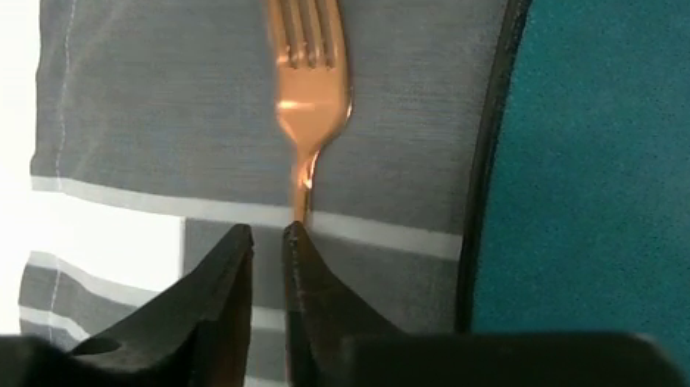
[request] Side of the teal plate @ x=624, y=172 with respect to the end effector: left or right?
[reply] Right.
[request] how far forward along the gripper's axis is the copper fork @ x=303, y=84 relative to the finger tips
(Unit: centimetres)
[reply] 3.2 cm.
